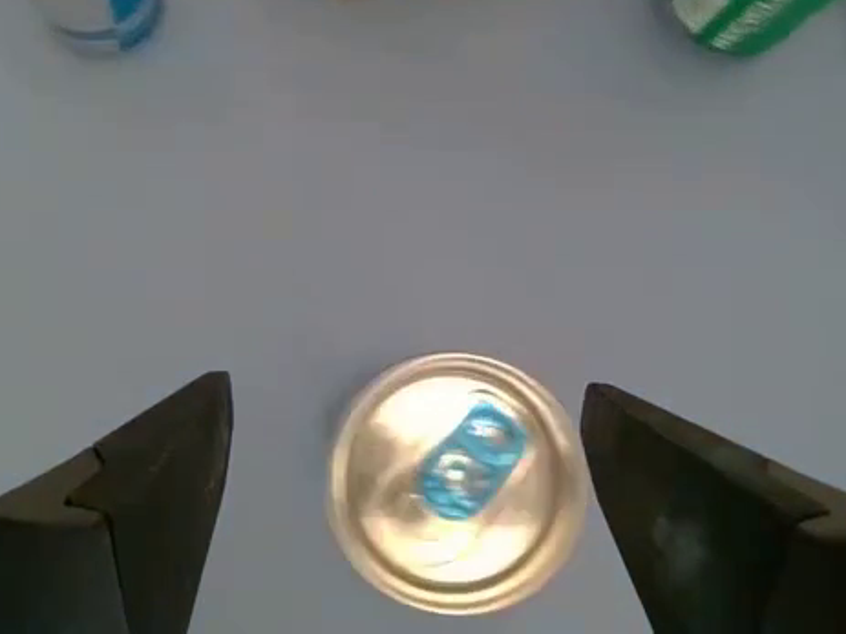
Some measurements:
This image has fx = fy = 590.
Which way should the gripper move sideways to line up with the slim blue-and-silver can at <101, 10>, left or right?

Left.

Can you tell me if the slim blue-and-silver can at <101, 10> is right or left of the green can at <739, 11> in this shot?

Left.

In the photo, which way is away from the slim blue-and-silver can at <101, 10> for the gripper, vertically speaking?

Down.

